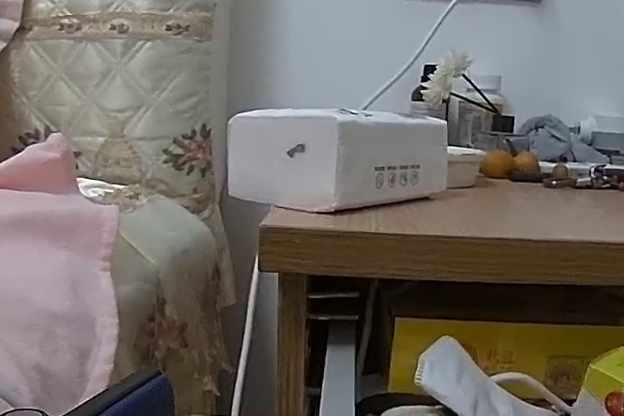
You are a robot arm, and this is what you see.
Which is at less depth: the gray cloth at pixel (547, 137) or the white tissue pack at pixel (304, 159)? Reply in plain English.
Checking the gray cloth at pixel (547, 137) against the white tissue pack at pixel (304, 159), the one with less depth is the white tissue pack.
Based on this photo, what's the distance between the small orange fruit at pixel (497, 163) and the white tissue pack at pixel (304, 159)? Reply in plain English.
Measured in 3D, the distance from the small orange fruit at pixel (497, 163) to the white tissue pack at pixel (304, 159) is 0.309 m.
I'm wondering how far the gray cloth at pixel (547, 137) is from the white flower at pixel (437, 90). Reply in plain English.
As the crow flies, the white flower at pixel (437, 90) to the gray cloth at pixel (547, 137) is 0.128 m.
